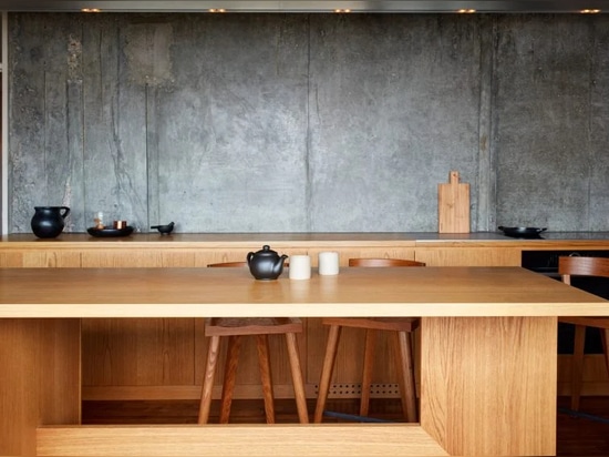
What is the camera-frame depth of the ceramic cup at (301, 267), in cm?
315.2
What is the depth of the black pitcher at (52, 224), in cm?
491.0
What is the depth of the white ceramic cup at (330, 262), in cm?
332.2
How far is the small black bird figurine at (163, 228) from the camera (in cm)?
523.0
